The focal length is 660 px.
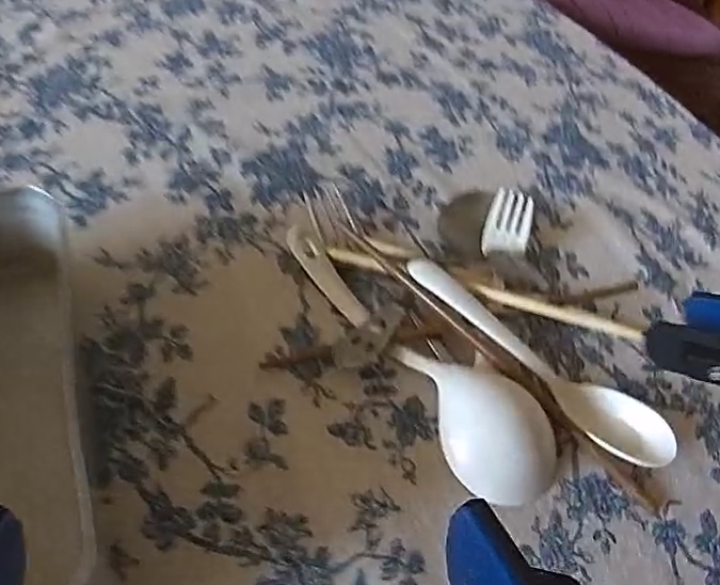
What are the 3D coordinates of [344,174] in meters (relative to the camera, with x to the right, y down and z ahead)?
(-0.009, -0.073, 0.406)

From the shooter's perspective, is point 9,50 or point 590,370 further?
point 9,50

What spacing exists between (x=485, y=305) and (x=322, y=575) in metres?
0.166

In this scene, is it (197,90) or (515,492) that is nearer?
(515,492)

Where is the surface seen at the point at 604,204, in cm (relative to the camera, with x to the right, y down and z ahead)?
(16.9, -6.1, 42.7)

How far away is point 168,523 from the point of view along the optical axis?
232 mm

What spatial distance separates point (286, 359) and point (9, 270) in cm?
15.2

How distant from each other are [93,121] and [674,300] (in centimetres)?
39.8

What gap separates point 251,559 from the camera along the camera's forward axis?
8.97 inches

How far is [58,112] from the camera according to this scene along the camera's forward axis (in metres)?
0.422

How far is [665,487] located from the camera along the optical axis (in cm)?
27.6

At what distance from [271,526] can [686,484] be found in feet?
0.647

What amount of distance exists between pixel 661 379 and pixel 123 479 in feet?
0.890

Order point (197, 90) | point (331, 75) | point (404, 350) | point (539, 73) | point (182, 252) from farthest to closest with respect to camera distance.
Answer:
point (539, 73) > point (331, 75) > point (197, 90) > point (182, 252) > point (404, 350)

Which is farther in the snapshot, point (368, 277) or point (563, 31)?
point (563, 31)

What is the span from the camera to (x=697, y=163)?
0.502 m

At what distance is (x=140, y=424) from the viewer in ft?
0.857

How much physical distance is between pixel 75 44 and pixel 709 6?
1.344 metres

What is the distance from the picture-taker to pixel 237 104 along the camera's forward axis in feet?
1.485

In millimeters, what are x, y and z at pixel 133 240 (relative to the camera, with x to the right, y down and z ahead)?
(-121, -29, 340)

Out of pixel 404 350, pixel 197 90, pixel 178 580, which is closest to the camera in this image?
pixel 178 580

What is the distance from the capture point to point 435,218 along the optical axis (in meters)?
0.387

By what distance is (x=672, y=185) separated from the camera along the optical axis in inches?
18.35
